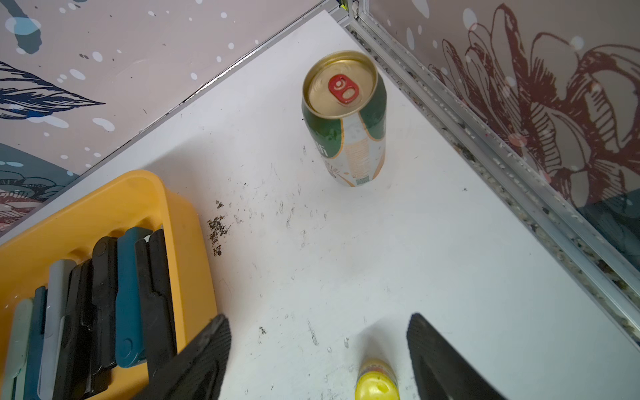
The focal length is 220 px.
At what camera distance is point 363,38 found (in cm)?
33.8

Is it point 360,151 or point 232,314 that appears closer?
point 360,151

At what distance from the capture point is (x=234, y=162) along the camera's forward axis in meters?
0.309

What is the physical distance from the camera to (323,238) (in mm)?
248

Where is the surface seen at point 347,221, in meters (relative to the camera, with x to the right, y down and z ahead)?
(0.031, 0.025, 0.247)

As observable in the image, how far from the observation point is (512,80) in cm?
21.6

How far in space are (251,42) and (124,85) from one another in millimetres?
207

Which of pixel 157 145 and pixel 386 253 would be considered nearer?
pixel 386 253

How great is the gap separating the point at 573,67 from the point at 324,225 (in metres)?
0.234

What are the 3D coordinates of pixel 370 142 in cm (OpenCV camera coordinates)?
(4.1, -4.0, 17.6)

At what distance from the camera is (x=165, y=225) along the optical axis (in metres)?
0.213

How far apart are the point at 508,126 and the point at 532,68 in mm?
74

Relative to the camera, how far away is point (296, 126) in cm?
30.1

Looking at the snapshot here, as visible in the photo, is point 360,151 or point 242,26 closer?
point 360,151

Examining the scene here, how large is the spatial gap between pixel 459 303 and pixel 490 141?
19.6 cm

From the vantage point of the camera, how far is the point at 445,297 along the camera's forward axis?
0.204 meters

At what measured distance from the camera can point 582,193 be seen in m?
0.219
